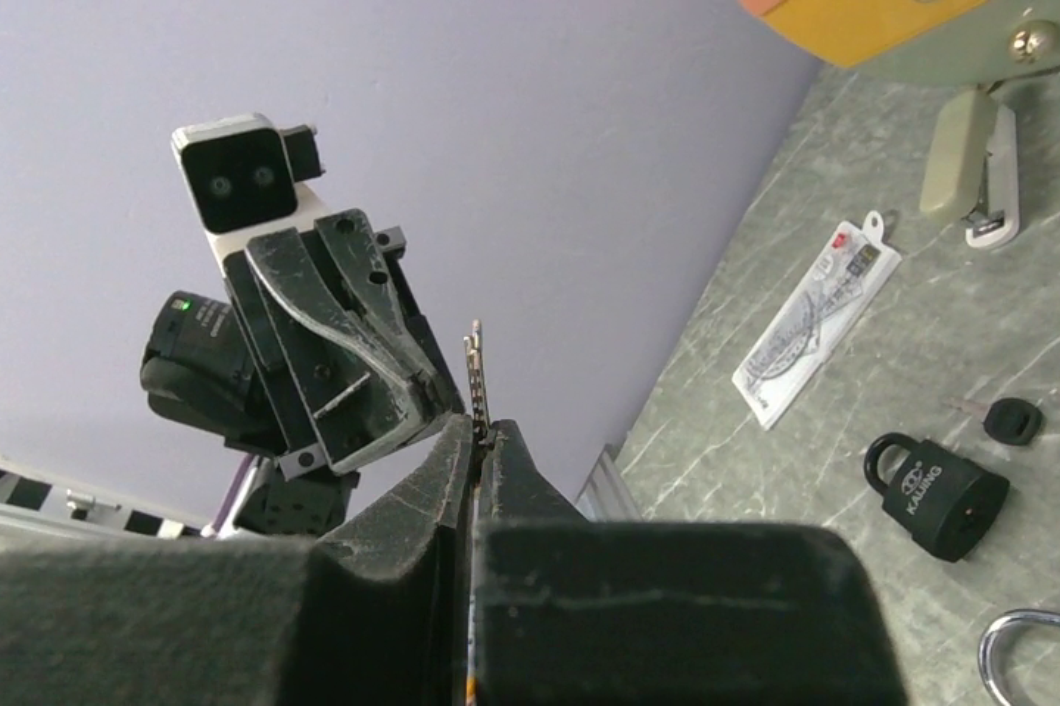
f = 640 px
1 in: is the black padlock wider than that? yes
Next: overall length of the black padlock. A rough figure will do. ~3 in
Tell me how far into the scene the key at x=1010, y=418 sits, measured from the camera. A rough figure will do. ~14 in
